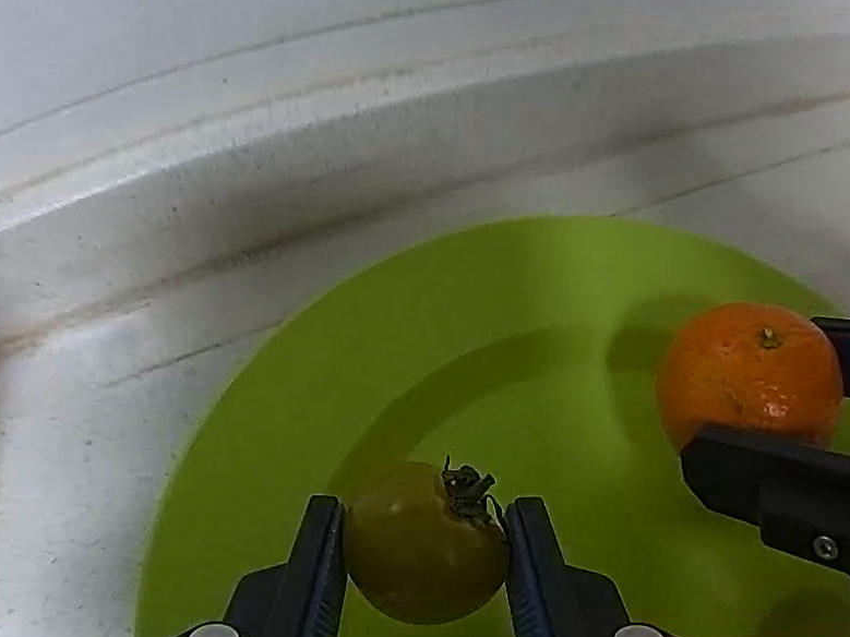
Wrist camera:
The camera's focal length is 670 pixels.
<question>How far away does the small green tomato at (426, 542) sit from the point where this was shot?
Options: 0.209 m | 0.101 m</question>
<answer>0.101 m</answer>
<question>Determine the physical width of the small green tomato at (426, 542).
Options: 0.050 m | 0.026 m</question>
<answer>0.026 m</answer>
